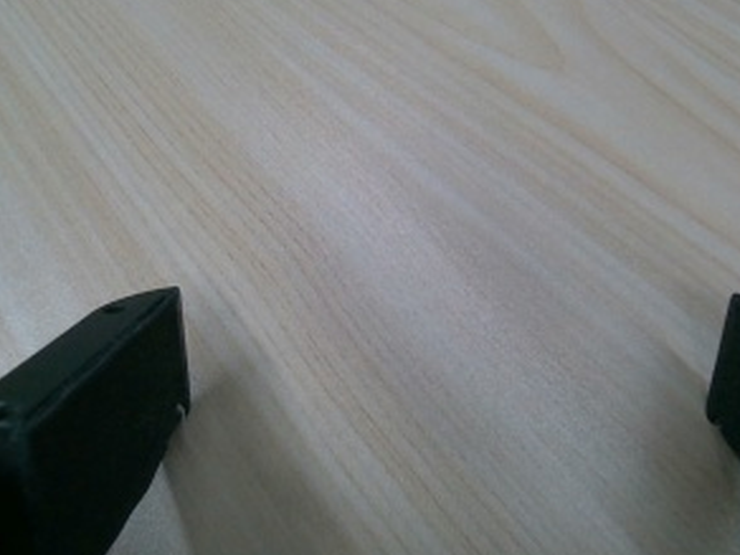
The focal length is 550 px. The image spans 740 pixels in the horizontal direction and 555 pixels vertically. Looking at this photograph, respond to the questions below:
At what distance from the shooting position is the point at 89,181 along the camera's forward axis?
12.5 cm

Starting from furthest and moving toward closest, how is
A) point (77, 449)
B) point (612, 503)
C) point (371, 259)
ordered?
point (371, 259)
point (612, 503)
point (77, 449)

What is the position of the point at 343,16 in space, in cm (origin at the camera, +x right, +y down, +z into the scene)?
(-0.7, -6.9, 14.4)

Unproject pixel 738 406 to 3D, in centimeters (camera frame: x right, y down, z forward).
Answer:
(5.4, 1.9, 7.8)

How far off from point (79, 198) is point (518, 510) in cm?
11.0

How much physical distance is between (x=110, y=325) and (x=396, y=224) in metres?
0.060

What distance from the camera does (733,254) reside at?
109mm

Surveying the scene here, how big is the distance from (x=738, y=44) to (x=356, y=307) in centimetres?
11.9

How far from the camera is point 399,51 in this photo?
138 millimetres

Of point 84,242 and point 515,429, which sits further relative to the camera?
point 84,242

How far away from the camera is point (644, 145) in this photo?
0.400ft

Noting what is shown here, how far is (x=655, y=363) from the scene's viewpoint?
0.100 meters

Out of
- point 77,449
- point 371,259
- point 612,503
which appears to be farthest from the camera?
point 371,259

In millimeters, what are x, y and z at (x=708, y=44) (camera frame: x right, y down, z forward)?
(86, -59, 134)

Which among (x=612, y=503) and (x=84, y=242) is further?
(x=84, y=242)

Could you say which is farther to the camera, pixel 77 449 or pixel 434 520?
pixel 434 520

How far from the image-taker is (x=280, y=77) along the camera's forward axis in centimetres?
13.6

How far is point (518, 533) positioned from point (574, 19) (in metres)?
0.124

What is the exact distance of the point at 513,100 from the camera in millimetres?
129

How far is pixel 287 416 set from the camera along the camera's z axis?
0.100m

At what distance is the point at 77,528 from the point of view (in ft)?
0.209

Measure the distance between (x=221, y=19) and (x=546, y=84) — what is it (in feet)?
0.282
